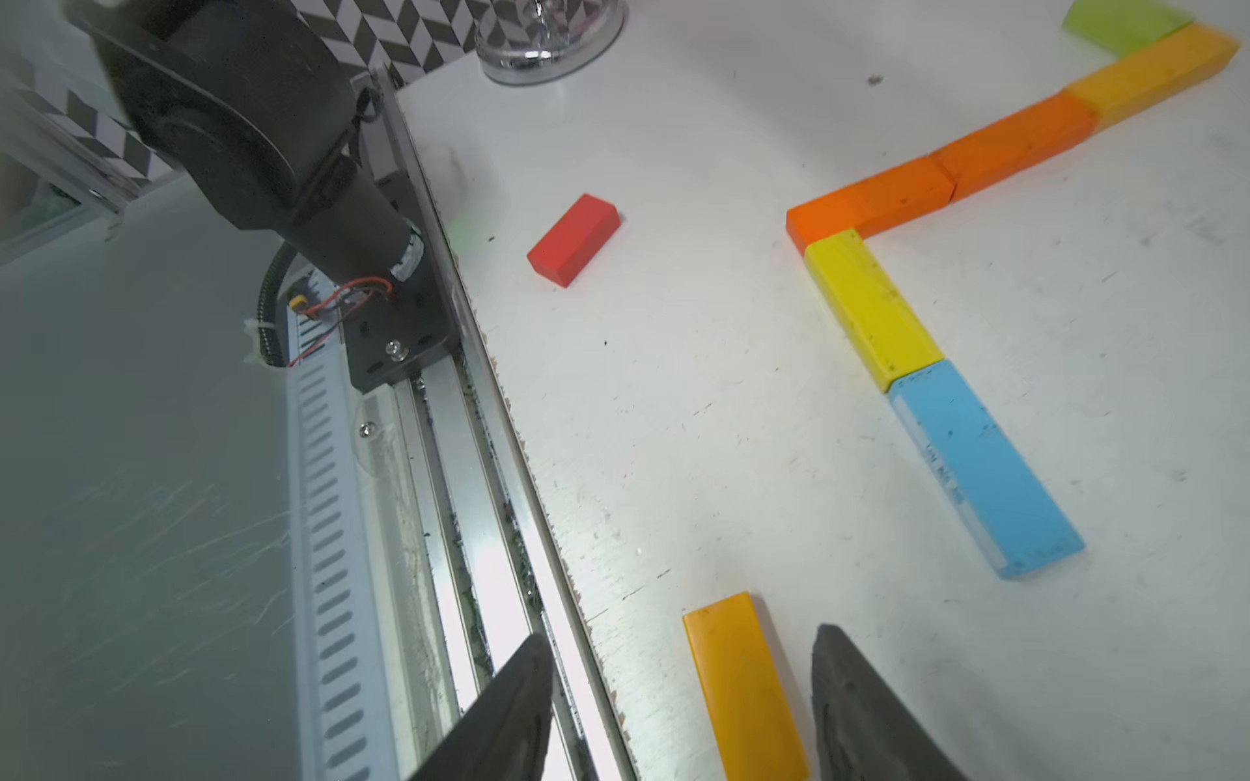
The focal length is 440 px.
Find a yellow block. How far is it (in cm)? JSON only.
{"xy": [892, 340], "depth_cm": 21.3}
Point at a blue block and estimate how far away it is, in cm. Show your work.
Pixel: (1017, 524)
Opposite edges: (948, 494), (1013, 447)
Span in pixels = √((1013 − 948)² + (494 − 447)²) = 80 px
True span ≈ 3.2 cm
Distance from the camera = focal length × true span ÷ span in pixels = 440 × 3.2 ÷ 80 = 17.6 cm
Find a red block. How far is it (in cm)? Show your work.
Pixel: (562, 253)
Opposite edges: (542, 275), (607, 202)
Span in pixels = √((607 − 542)² + (275 − 202)²) = 98 px
True span ≈ 6.4 cm
Distance from the camera = focal length × true span ÷ span in pixels = 440 × 6.4 ÷ 98 = 28.7 cm
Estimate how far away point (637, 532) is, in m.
0.206
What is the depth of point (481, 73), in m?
0.435
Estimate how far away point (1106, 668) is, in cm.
15.3
